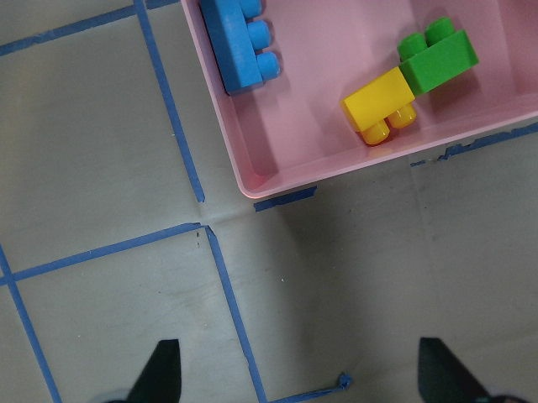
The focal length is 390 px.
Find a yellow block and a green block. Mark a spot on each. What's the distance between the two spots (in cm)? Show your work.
Yellow block: at (385, 94), depth ≈ 39.3 cm
Green block: at (434, 59), depth ≈ 38.8 cm
Offset in the image plane ≈ 5.8 cm
Depth offset = 39.3 − 38.8 = 0.5 cm
Distance = √(offset in the image plane² + depth offset²) = √(5.8² + 0.5²) = 5.8 cm
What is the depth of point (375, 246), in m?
0.45
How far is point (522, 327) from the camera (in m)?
0.47
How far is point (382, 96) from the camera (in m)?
0.39
